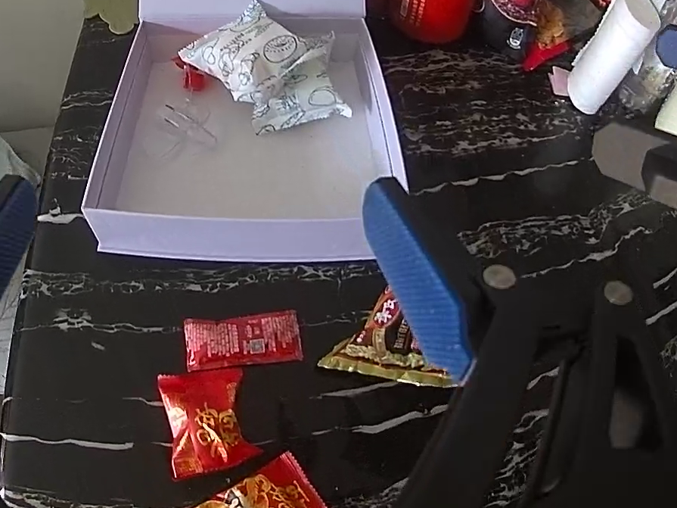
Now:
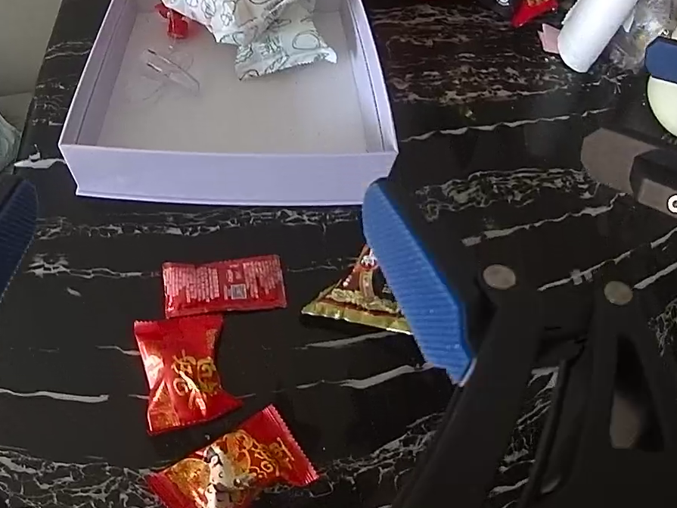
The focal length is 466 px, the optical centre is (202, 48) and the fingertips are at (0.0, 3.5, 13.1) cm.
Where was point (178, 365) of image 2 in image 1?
[201, 417]
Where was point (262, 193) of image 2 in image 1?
[279, 249]
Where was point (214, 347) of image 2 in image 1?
[235, 399]
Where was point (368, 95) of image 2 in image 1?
[381, 144]
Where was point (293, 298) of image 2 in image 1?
[309, 352]
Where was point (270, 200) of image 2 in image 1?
[287, 256]
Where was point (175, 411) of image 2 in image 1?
[198, 459]
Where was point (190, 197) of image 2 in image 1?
[209, 254]
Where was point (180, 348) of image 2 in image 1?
[202, 401]
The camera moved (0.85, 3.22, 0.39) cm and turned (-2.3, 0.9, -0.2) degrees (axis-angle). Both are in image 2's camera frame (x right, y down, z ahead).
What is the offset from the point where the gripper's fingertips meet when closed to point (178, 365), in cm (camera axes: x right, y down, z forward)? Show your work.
Same point in image 1: (201, 417)
Lens distortion: too large to triangulate
Depth: about 21.3 cm
Right of the camera: about -1.3 cm
Down from the camera: about 17.5 cm
Offset = (right, down, depth) - fingertips = (-1.3, 17.5, 21.3) - (0.0, 3.5, 13.1) = (-1.3, 14.0, 8.2) cm
Between the fingers? no
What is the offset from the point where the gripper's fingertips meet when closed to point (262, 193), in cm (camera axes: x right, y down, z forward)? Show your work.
Same point in image 1: (279, 249)
Lens distortion: too large to triangulate
Depth: about 30.6 cm
Right of the camera: about 4.2 cm
Down from the camera: about 10.0 cm
Offset = (right, down, depth) - fingertips = (4.2, 10.0, 30.6) - (0.0, 3.5, 13.1) = (4.2, 6.5, 17.5) cm
Between the fingers? no
